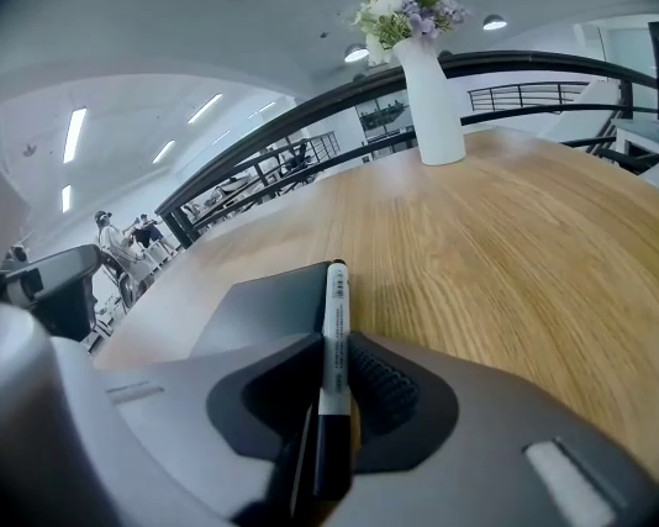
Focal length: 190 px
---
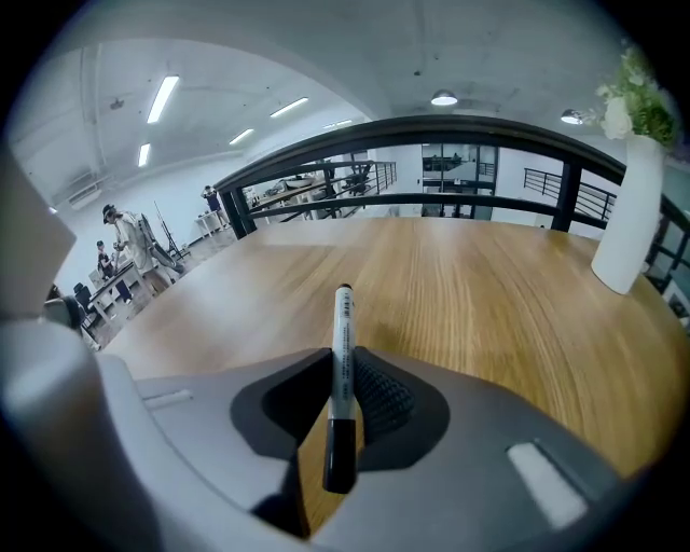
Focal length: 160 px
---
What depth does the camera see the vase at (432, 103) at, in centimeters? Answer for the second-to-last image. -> 23.1 centimeters
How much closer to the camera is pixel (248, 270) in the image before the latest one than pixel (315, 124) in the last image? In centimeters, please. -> 334.8 centimeters
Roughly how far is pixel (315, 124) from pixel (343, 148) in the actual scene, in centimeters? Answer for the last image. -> 492.6 centimeters
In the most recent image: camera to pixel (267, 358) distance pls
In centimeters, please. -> 13.7 centimeters
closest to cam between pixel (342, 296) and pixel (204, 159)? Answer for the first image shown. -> pixel (342, 296)
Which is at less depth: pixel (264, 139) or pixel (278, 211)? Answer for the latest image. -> pixel (278, 211)
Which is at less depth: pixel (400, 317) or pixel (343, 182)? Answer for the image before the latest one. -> pixel (400, 317)
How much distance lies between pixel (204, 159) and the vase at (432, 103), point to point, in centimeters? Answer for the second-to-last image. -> 609.1 centimeters
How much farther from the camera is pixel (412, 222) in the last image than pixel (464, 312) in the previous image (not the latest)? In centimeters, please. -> 25.3 centimeters
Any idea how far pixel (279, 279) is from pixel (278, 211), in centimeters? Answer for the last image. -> 59.6 centimeters
